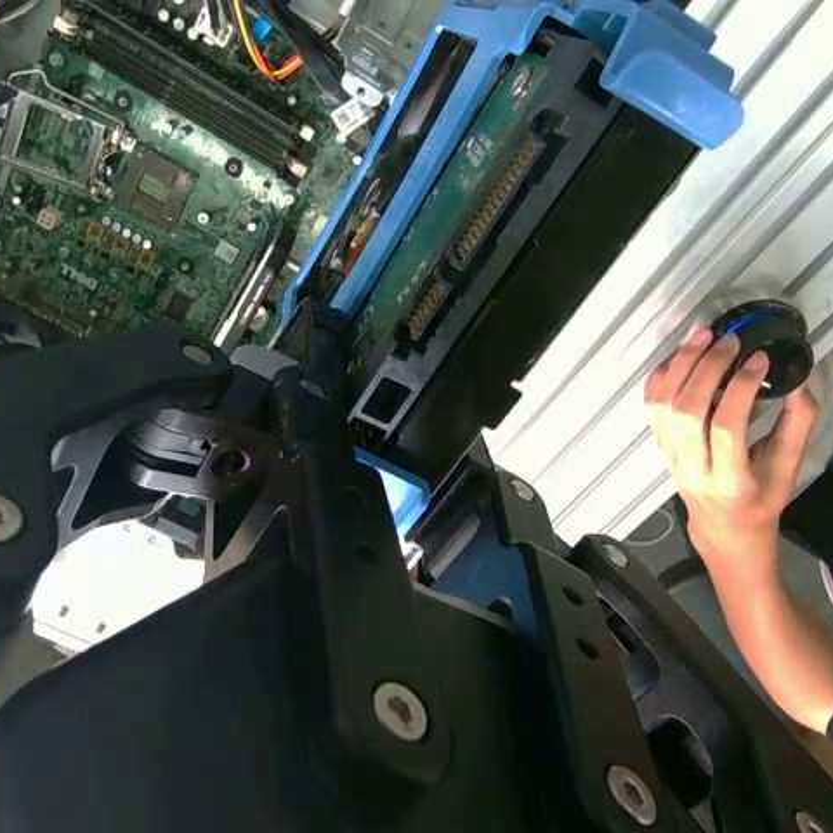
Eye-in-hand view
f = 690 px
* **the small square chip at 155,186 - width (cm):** 4.1
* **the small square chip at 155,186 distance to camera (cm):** 43.3
